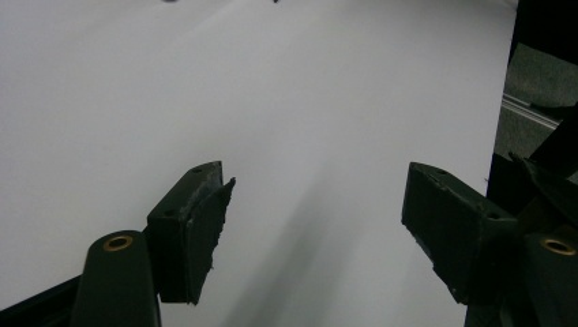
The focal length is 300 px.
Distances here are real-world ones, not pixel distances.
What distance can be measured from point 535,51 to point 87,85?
79.48 inches

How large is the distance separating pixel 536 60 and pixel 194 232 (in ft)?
6.531

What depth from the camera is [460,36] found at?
1.003ft

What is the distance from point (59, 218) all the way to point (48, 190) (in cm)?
2.1

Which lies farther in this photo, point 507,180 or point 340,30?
point 507,180

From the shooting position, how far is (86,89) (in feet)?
0.695

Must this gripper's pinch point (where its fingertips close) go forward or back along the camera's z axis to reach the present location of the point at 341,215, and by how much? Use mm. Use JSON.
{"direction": "forward", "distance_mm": 72}

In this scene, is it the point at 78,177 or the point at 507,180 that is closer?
the point at 78,177

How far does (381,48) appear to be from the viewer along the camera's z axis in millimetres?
278

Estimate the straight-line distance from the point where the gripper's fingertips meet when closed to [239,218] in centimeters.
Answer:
7.8

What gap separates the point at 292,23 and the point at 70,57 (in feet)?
0.615

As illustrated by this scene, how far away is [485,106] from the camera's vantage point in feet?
0.836

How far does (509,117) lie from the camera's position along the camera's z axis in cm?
125.1

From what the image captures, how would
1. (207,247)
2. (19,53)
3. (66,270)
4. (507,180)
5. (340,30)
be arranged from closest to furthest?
(207,247)
(66,270)
(19,53)
(340,30)
(507,180)

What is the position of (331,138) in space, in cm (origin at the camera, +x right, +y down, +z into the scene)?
(3.1, -1.9, 21.6)

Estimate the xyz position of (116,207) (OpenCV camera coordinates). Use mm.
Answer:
(-100, 26, 170)

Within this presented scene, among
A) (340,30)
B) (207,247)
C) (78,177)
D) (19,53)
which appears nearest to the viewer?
(207,247)

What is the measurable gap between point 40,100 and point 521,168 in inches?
18.32

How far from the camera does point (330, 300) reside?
0.159 metres

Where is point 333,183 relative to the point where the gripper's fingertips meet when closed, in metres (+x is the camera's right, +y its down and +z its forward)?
(0.020, 0.006, 0.083)

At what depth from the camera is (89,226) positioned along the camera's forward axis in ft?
0.535

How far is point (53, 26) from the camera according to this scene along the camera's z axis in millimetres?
241

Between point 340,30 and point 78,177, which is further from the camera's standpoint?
point 340,30

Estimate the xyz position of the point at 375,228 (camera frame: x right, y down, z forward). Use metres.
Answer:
(0.054, 0.040, 0.184)

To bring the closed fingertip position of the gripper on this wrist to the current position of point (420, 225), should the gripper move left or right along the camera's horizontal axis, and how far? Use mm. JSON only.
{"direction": "right", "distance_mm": 32}

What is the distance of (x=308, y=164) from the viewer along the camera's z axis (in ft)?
0.663

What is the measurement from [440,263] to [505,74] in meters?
0.282
